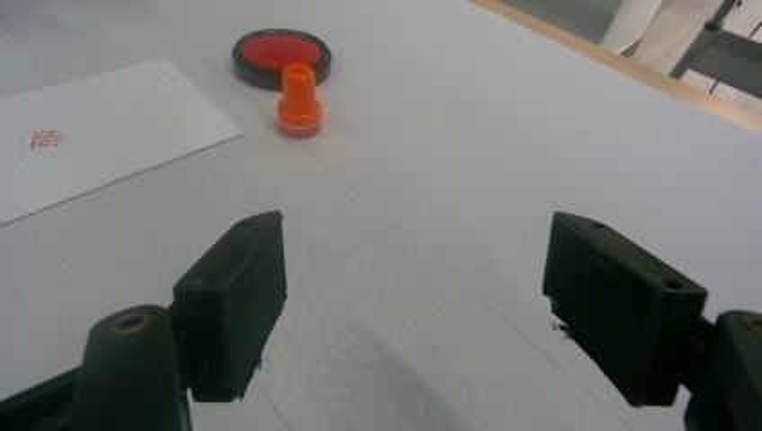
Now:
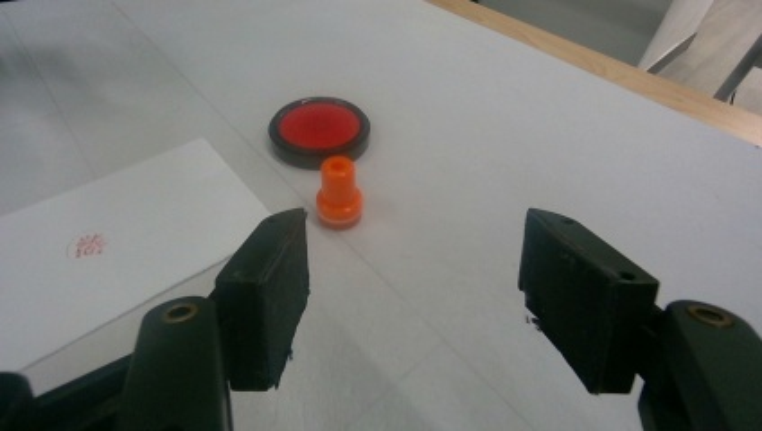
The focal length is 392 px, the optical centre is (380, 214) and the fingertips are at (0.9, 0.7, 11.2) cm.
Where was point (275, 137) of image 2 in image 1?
[239, 58]
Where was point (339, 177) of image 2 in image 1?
[299, 80]
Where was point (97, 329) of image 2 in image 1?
[54, 207]
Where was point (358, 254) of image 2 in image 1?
[317, 157]
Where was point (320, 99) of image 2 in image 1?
[284, 31]
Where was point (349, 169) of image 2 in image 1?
[309, 75]
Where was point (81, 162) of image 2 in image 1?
[34, 71]
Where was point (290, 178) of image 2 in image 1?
[253, 96]
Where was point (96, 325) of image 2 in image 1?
[52, 203]
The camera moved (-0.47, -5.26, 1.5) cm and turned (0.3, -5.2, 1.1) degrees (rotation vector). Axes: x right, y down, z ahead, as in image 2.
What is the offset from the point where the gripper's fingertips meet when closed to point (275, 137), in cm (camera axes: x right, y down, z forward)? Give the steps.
Match in image 1: (239, 58)
Lens distortion: small
With the camera's turn undone = (239, 58) rotated by (-0.3, 5.2, -1.1) degrees = (275, 67)
Shift in y = 67 − 137 = -70 px
Pixels from centre = 67 − 214 = -147 px
Depth = (focal length × move down − pixels from centre × move ahead) ÷ shift = (392 × (-5.26) − (-147) × 1.5) ÷ (-70) = (-2061.92 − (-220.5)) ÷ (-70) = -1841.42 ÷ (-70) = 26.3 cm
Right of the camera = (x − centre x) × depth ÷ focal length = (275 − 380) × 26.3 ÷ 392 = -7.0 cm
Down from the camera = (y − centre y) × depth ÷ focal length = (137 − 214) × 26.3 ÷ 392 = -5.2 cm
From the fingertips = (right, down, depth) − fingertips = (-7.0, -5.2, 26.3) − (0.9, 0.7, 11.2) = (-7.9, -5.9, 15.1) cm
Between the fingers? no
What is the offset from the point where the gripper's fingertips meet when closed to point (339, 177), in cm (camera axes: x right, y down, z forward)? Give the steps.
Match in image 1: (299, 80)
Lens distortion: small
With the camera's turn undone = (299, 80) rotated by (-0.3, 5.2, -1.1) degrees = (333, 85)
Shift in y = 85 − 177 = -92 px
Pixels from centre = 85 − 214 = -129 px
Depth = (focal length × move down − pixels from centre × move ahead) ÷ shift = (392 × (-5.26) − (-129) × 1.5) ÷ (-92) = (-2061.92 − (-193.5)) ÷ (-92) = -1868.42 ÷ (-92) = 20.3 cm
Right of the camera = (x − centre x) × depth ÷ focal length = (339 − 380) × 20.3 ÷ 392 = -2.1 cm
Down from the camera = (y − centre y) × depth ÷ focal length = (177 − 214) × 20.3 ÷ 392 = -1.9 cm
From the fingertips = (right, down, depth) − fingertips = (-2.1, -1.9, 20.3) − (0.9, 0.7, 11.2) = (-3.0, -2.6, 9.1) cm
Between the fingers? no
